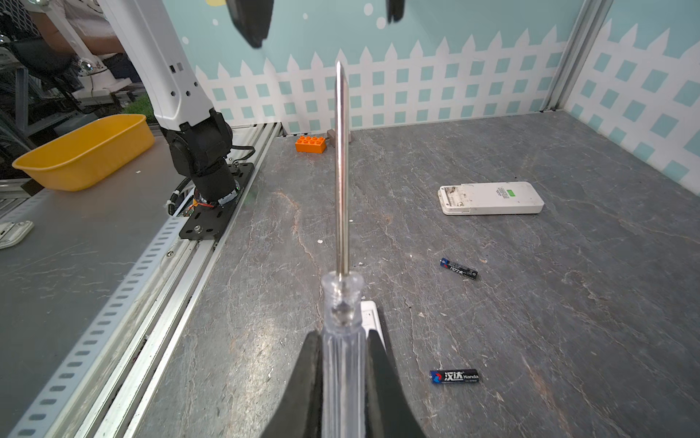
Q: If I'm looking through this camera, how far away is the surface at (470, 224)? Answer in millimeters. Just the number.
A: 363
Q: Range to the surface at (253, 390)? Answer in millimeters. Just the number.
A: 242
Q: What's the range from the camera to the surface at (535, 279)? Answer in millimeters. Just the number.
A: 293
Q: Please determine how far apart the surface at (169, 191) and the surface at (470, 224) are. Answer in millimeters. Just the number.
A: 567
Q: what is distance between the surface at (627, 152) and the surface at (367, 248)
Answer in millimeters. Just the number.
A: 508
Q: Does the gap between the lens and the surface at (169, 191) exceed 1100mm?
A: no
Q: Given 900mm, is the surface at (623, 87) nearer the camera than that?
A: yes
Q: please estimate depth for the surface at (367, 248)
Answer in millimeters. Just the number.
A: 352
